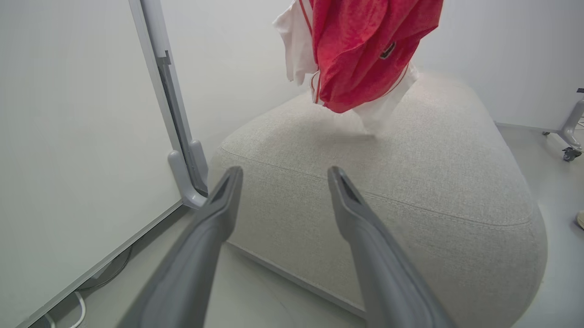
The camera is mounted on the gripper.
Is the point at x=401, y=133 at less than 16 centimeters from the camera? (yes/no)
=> No
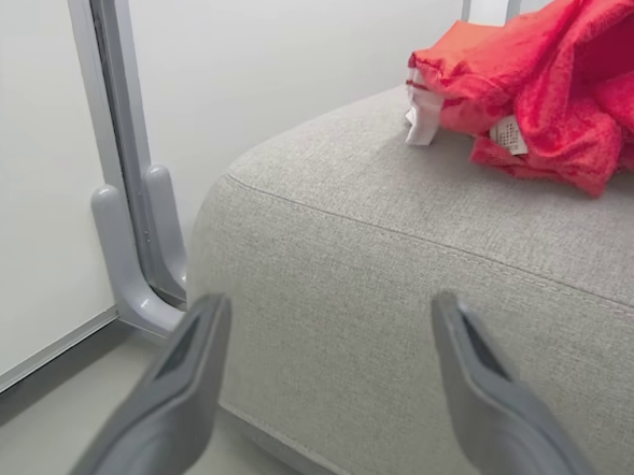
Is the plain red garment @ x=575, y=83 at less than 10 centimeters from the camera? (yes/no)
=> No
